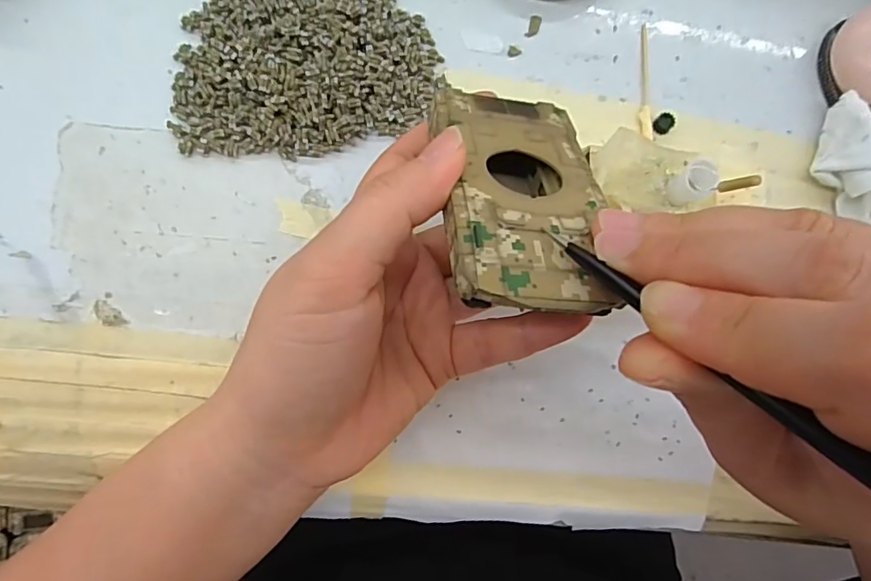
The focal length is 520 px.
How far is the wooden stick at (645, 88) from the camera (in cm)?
25.0
